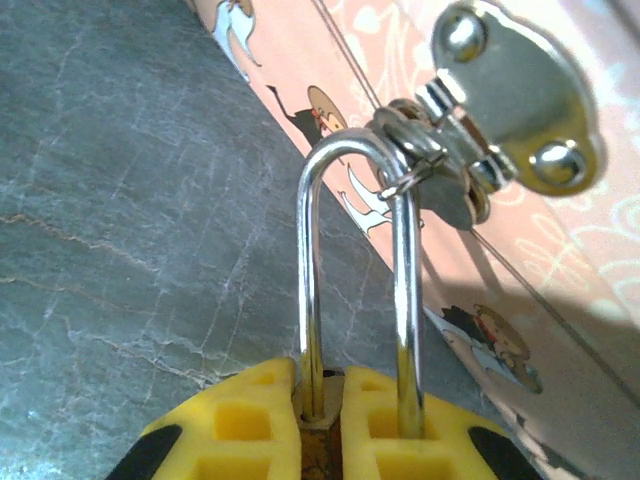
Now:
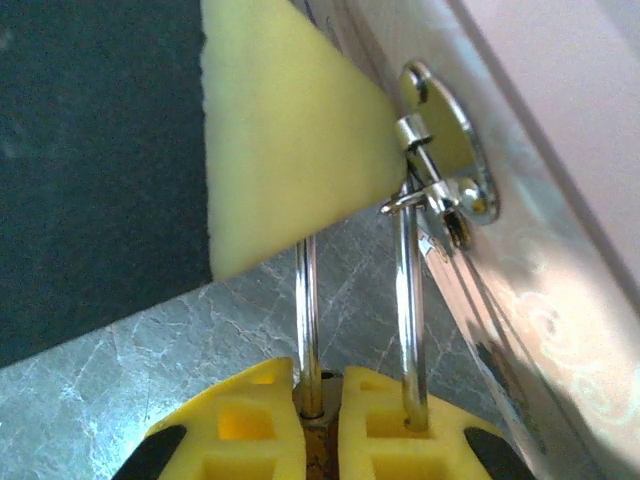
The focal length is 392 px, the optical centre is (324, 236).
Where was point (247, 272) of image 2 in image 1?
[111, 272]
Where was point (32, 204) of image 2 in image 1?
out of view
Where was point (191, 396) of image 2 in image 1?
[61, 447]
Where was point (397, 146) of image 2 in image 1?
moved
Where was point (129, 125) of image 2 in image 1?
out of view
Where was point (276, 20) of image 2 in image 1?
out of view
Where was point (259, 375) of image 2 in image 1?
moved
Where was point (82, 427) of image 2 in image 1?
out of view
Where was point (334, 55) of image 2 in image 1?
moved
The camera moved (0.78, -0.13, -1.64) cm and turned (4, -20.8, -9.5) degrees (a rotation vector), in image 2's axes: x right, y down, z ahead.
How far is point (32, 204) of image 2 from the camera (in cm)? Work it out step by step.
Match in image 1: out of view, so can't triangulate
Depth by eye ~ 3.6 cm
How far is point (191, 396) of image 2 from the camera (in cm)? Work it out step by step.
Match in image 1: (61, 447)
Lens distortion: small
With the camera's turn undone = (61, 447) rotated by (-4, 20.8, 9.5) degrees = (200, 415)
Shift in y = 415 - 396 = 19 px
Pixels from centre = 415 - 236 = 179 px
Depth = (focal length * move down - pixels from centre * move ahead) / shift = (392 * (-0.13) - 179 * (-1.64)) / 19 = (-50.96 - (-293.56)) / 19 = 242.6 / 19 = 12.8 cm
